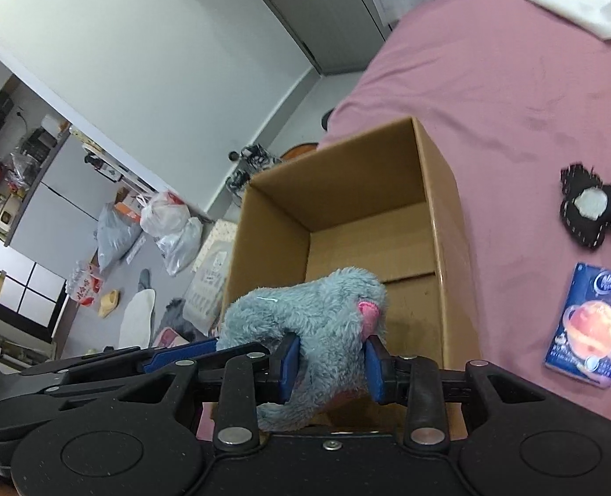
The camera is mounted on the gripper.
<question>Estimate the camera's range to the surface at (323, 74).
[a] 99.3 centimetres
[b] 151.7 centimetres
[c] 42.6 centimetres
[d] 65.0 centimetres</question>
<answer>[b]</answer>
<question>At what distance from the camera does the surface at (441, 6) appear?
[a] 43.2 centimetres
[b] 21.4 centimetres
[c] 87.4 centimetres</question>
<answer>[a]</answer>
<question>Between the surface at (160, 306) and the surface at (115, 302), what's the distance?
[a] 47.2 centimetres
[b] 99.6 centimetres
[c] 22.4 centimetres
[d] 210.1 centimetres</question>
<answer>[a]</answer>
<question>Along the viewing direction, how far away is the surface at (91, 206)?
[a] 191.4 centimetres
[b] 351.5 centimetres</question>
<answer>[a]</answer>
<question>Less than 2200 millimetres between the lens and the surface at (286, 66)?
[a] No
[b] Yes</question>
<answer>[b]</answer>
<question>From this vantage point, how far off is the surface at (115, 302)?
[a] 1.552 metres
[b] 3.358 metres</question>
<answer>[a]</answer>
